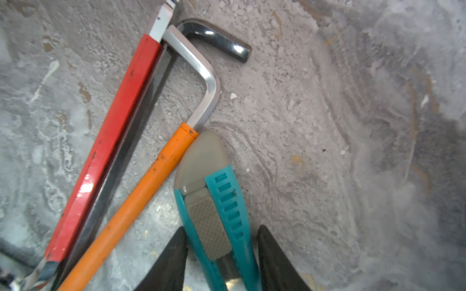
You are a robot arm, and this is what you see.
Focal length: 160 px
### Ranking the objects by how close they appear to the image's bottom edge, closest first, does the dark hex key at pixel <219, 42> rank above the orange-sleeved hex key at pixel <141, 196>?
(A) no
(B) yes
A

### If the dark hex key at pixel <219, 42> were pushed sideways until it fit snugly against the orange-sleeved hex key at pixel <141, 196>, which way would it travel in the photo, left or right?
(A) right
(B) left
B

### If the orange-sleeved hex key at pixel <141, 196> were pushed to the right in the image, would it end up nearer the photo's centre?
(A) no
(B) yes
B

